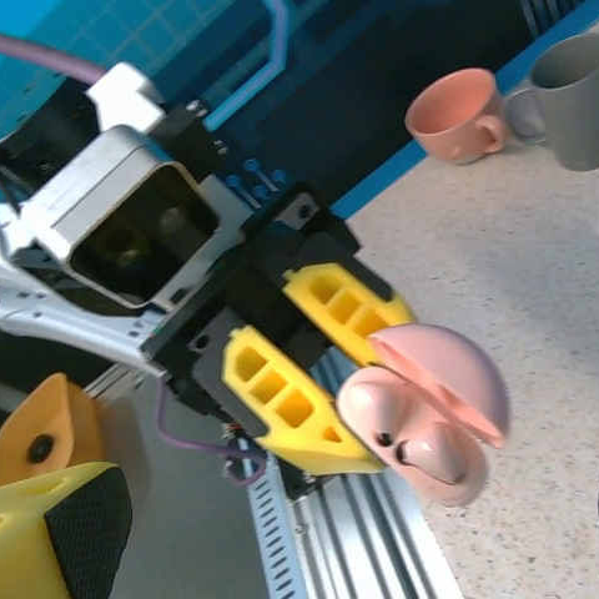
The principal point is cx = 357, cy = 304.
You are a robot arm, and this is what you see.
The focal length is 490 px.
Q1. Where would the small pale earbud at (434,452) be in the camera's coordinate system (x right, y up, z backward)? Give x, y, z in mm.
A1. 20, -38, -127

